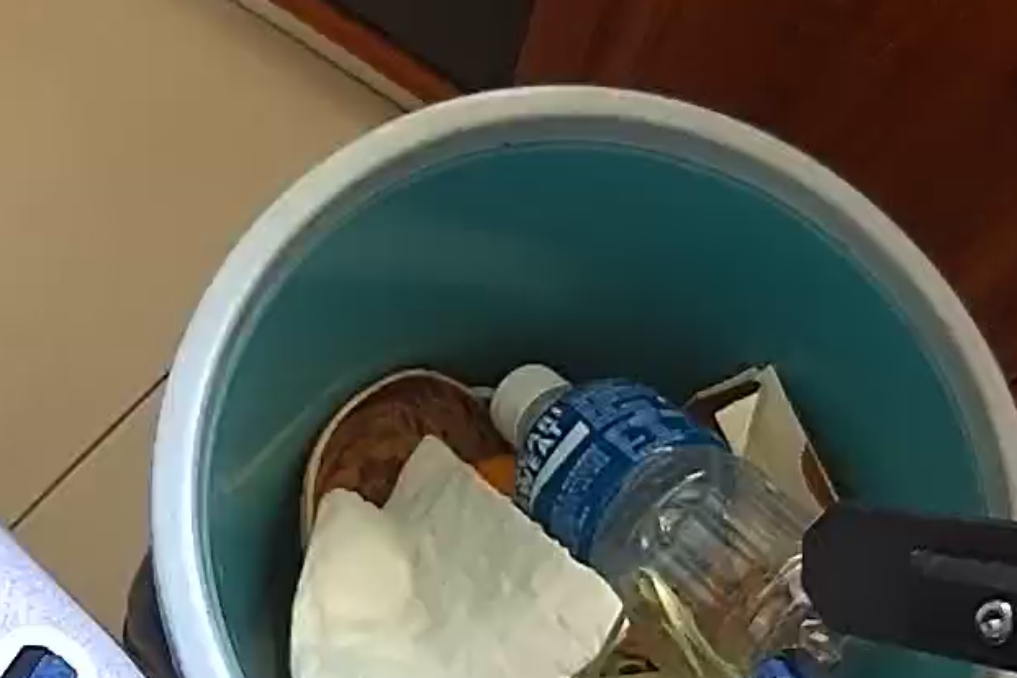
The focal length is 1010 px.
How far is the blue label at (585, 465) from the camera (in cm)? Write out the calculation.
True size ≈ 5.5 cm
Edge pixels: (529, 511), (666, 400)
Apparent size = sqrt((666 - 529)^2 + (511 - 400)^2) = 176 px
Depth = focal length * true size / apparent size = 1010 * 5.5 / 176 = 31.6 cm
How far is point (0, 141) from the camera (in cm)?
77.5
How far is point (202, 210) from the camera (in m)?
0.765
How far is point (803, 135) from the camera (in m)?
0.513
